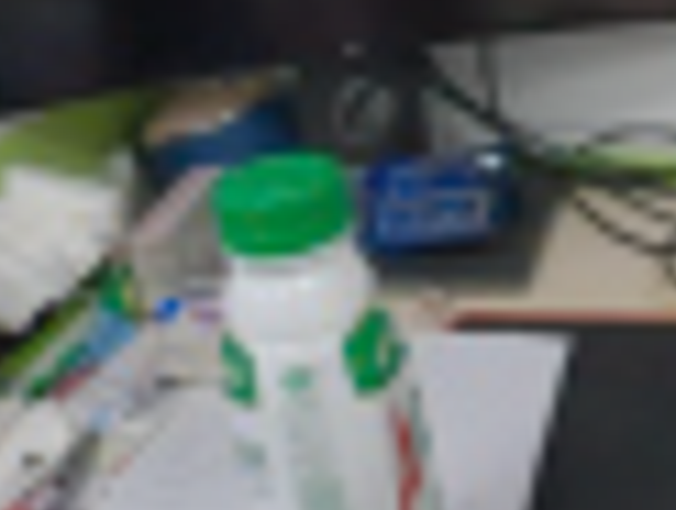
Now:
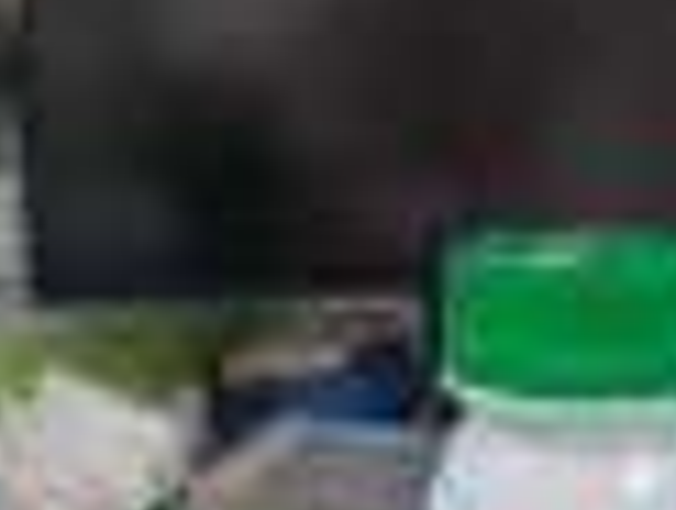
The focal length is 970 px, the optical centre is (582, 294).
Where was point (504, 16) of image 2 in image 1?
out of view
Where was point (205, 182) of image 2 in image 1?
[114, 5]
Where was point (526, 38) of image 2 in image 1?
out of view
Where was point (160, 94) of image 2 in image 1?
out of view
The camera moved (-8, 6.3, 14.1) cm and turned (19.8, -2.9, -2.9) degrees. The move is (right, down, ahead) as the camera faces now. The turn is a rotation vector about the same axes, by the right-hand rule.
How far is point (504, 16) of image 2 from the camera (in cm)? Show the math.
Match in image 1: out of view, so can't triangulate
Estimated depth ≈ 51.5 cm
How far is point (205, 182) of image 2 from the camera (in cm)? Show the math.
Match in image 1: (114, 5)
Lens distortion: too large to triangulate
Estimated depth ≈ 51.0 cm
